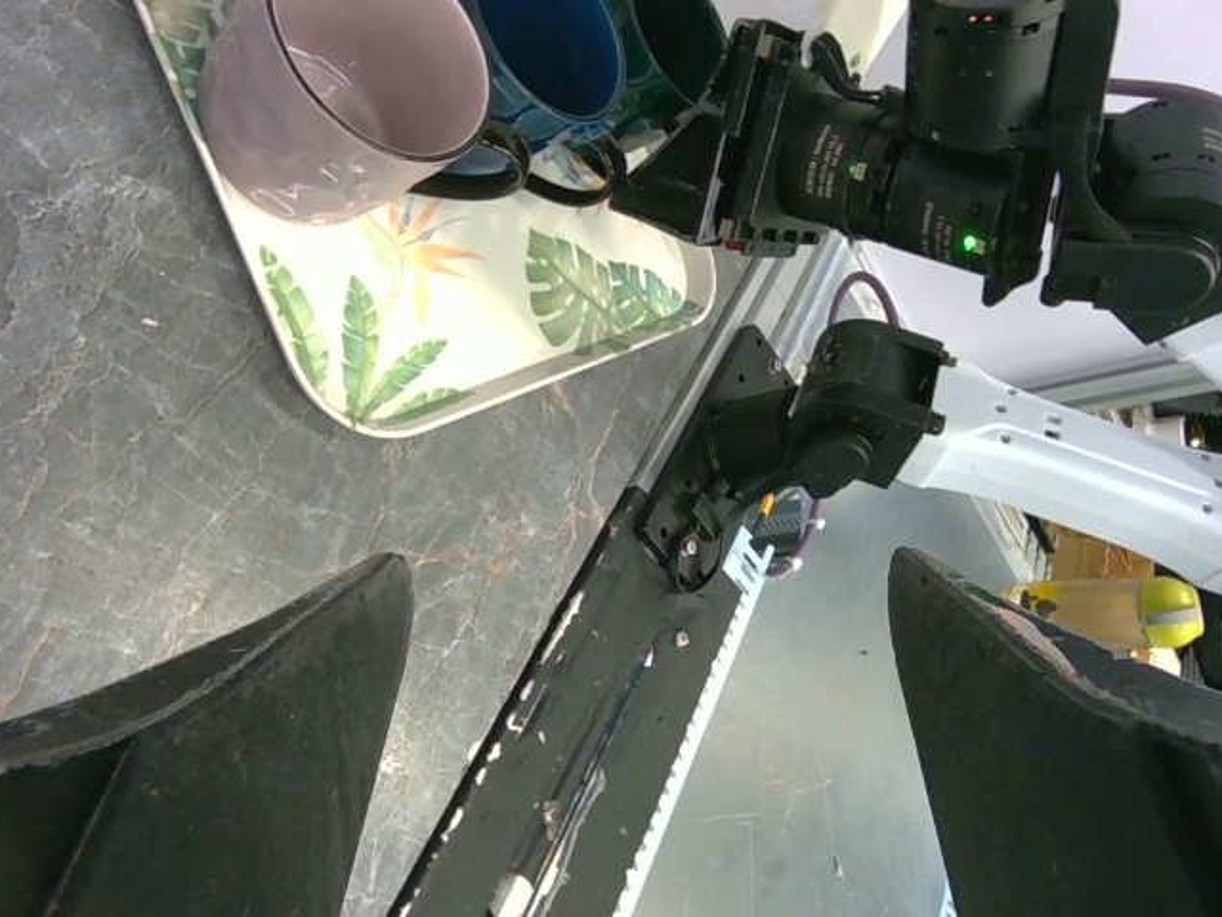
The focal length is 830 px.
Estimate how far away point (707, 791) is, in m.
0.491
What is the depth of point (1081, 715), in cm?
8.1
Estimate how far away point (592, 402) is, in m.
0.474
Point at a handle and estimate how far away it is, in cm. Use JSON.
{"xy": [493, 186], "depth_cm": 36.5}
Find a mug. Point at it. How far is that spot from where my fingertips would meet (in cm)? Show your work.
Where the fingertips would meet: at (646, 564), depth ≈ 14.9 cm
Mug: at (342, 85), depth ≈ 36.0 cm
Ahead = object depth - fingertip depth = 36.0 - 14.9 = 21.1 cm
Right of the fingertips ≈ -13.6 cm
Down from the fingertips ≈ -18.4 cm
Distance = √(ahead² + right² + down²) = √(21.1² + (-13.6)² + (-18.4)²) = 31.1 cm
